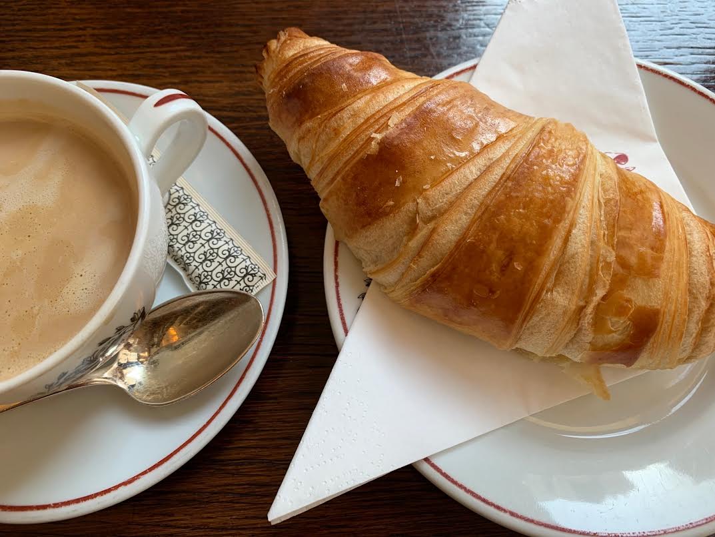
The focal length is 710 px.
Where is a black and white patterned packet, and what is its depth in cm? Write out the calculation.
Position in the image: (204, 237)
Edges: (78, 81), (252, 293)
Apparent span = √((252 − 78)² + (293 − 81)²) = 274 px
Physical span ≈ 9.9 cm
Depth = focal length × physical span / apparent span = 710 × 9.9 / 274 = 25.7 cm
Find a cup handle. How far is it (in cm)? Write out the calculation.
Position in the image: (182, 139)
Edges: (168, 89), (170, 187)
Apparent span = √((170 − 168)² + (187 − 89)²) = 98 px
Physical span ≈ 3.0 cm
Depth = focal length × physical span / apparent span = 710 × 3.0 / 98 = 21.7 cm
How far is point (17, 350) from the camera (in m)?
0.210
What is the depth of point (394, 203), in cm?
23.8
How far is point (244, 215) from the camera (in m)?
0.264
